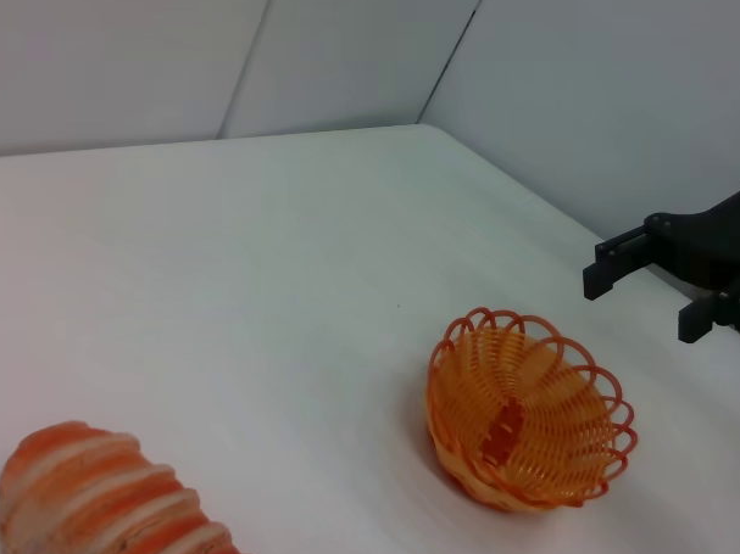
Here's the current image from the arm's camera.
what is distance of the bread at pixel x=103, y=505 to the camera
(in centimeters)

24.3 cm

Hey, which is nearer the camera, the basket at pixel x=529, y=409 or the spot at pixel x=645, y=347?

the basket at pixel x=529, y=409

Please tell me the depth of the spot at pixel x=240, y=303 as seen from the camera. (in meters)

0.449 m

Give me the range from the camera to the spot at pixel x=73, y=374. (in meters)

0.349 m

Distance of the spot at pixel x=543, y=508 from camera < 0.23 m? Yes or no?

no

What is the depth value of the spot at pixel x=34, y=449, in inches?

10.1 in

